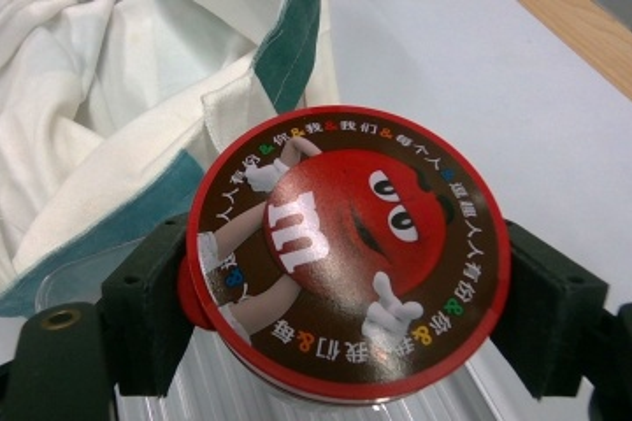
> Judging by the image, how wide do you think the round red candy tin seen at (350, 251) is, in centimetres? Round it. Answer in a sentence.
The round red candy tin seen at (350, 251) is approximately 6 cm in width.
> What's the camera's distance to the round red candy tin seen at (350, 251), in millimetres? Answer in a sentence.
The distance from the camera to the round red candy tin seen at (350, 251) is 77 mm.
